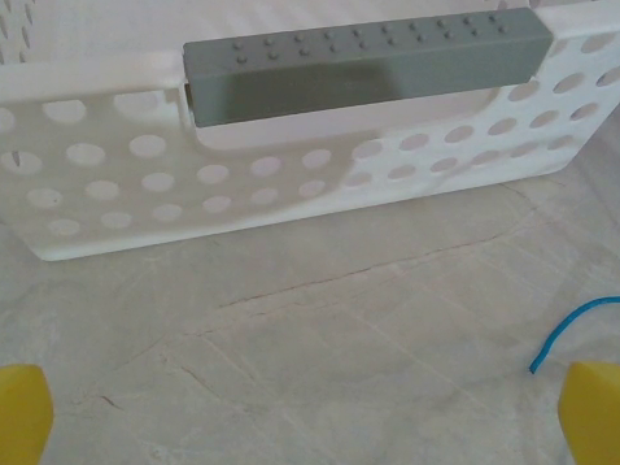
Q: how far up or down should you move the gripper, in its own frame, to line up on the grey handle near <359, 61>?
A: 0.052 metres up
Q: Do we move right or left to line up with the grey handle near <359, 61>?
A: Right
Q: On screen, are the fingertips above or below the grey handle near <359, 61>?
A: Below
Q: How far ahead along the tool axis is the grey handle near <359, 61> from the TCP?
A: 0.038 metres
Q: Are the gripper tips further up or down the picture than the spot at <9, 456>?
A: Up
